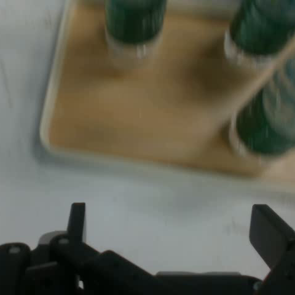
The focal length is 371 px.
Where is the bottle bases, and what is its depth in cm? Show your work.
Position in the image: (134, 24)
Edges: (106, 34), (160, 34)
Span in pixels = 160 - 106 = 54 px
True span ~ 5.2 cm
Distance from the camera = focal length * true span / span in pixels = 371 * 5.2 / 54 = 35.7 cm
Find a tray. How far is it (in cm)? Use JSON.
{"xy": [154, 116], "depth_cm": 38.2}
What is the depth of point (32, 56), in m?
0.41
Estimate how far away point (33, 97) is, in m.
0.40
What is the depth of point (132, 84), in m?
0.39
